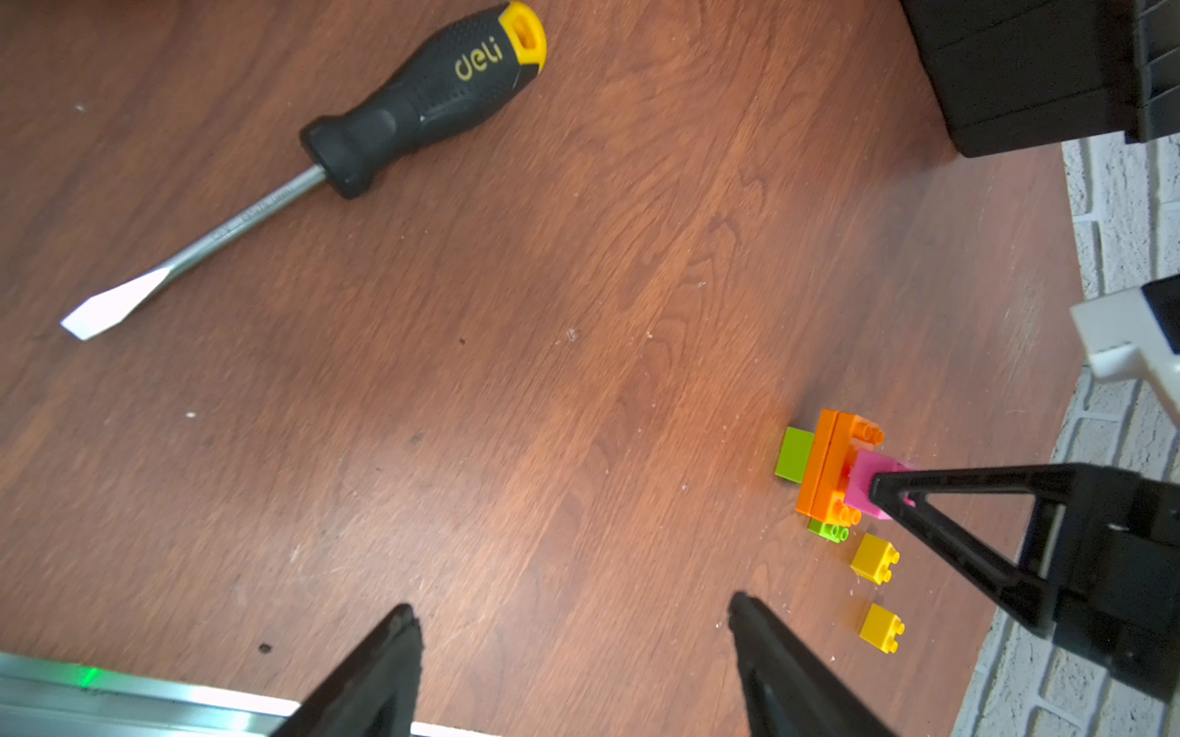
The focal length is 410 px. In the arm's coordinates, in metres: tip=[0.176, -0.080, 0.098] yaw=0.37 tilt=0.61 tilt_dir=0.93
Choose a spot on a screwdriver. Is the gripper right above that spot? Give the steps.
Screwdriver: pixel (422, 96)
Where the gripper would land: (467, 468)
Gap right in the image ≈ -0.015 m
Gap up in the image ≈ 0.126 m
Image right, in the arm's axes = (cos(yaw), sin(yaw)) = (cos(0.37), sin(0.37)) = (0.932, 0.362)
Image up, in the arm's axes = (-sin(yaw), cos(yaw)) = (-0.362, 0.932)
Move = gap right * image right + gap up * image up = -0.015 * (0.932, 0.362) + 0.126 * (-0.362, 0.932) = (-0.060, 0.112) m
Goal = tip + move = (0.176, -0.080) + (-0.060, 0.112) = (0.116, 0.032) m
Length of the move = sqrt((-0.060)^2 + 0.112^2) = 0.127 m
Lined up (within 0.02 m)? 0.127 >= 0.02, so no
